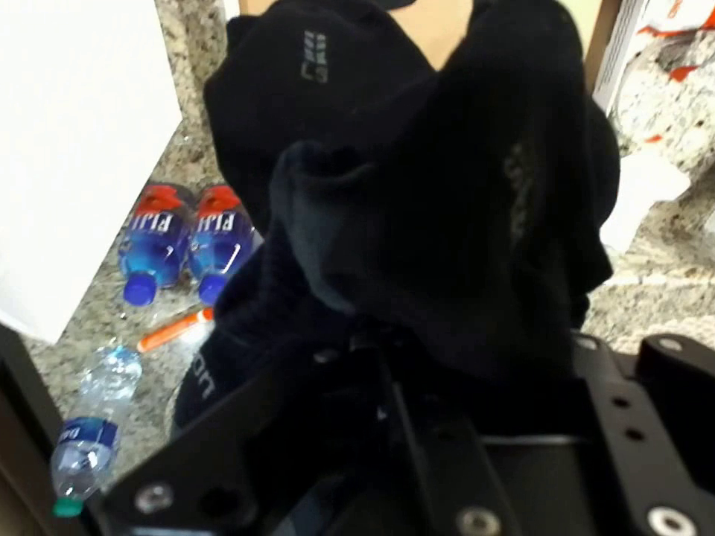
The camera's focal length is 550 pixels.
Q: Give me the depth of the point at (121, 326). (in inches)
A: 25.5 inches.
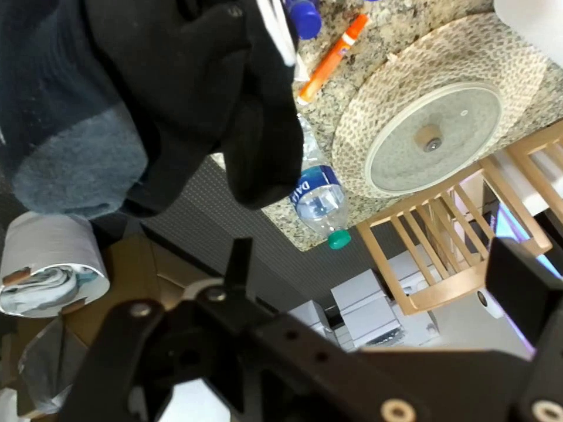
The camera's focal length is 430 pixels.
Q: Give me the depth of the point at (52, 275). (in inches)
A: 63.2 inches.
